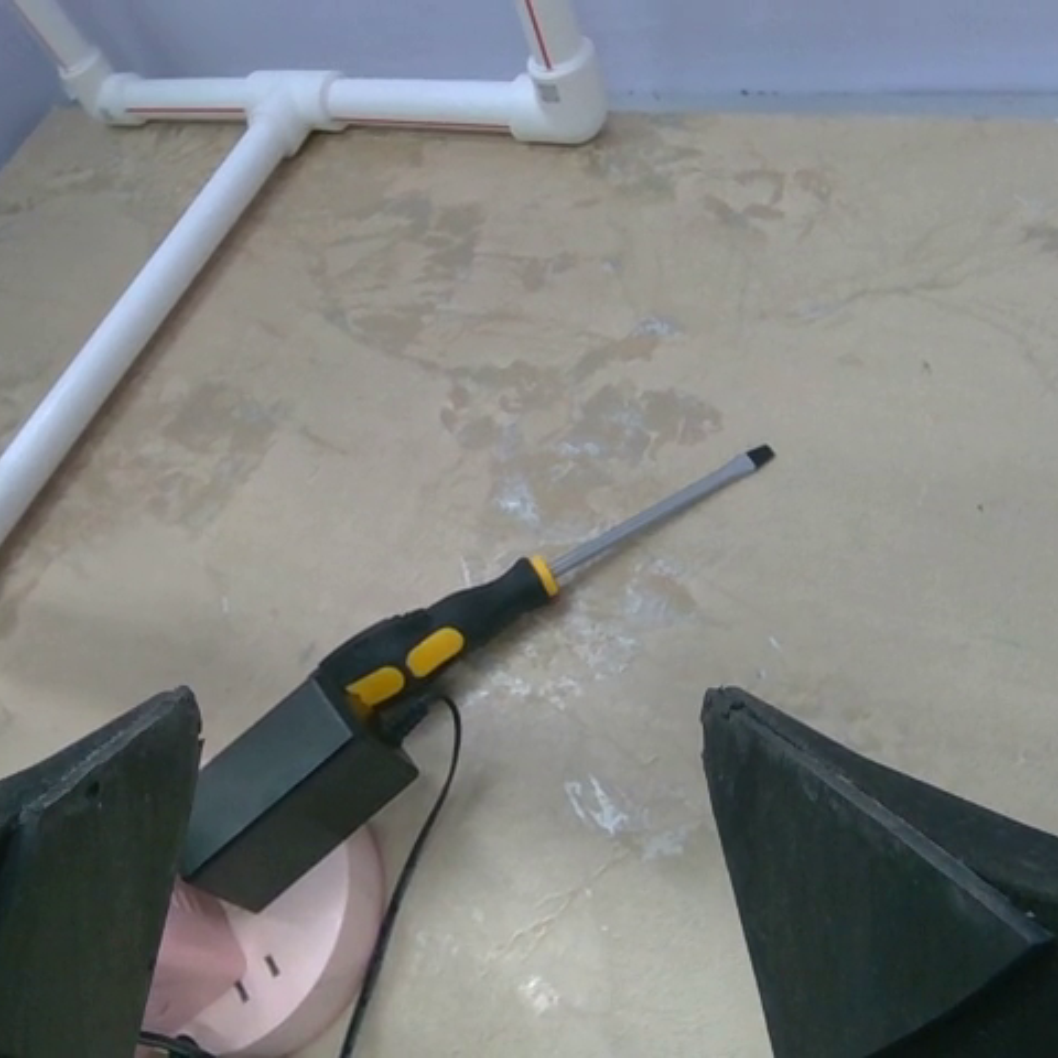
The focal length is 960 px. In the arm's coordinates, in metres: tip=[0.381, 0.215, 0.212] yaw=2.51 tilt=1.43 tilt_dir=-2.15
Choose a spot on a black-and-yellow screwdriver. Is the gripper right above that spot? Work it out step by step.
Black-and-yellow screwdriver: pixel (389, 662)
Going straight down, the gripper lands at: (669, 961)
Gap right in the picture ≈ -0.084 m
Gap up in the picture ≈ 0.102 m
Picture right, in the arm's axes = (cos(yaw), sin(yaw)) = (cos(2.51), sin(2.51)) = (-0.807, 0.590)
Picture up, in the arm's axes = (-sin(yaw), cos(yaw)) = (-0.590, -0.807)
Move = gap right * picture right + gap up * picture up = -0.084 * (-0.807, 0.590) + 0.102 * (-0.590, -0.807) = (0.008, -0.132) m
Target = tip + move = (0.381, 0.215) + (0.008, -0.132) = (0.389, 0.083) m
Length of the move = sqrt(0.008^2 + (-0.132)^2) = 0.132 m
Lined up (within 0.02 m)? 0.132 >= 0.02, so no
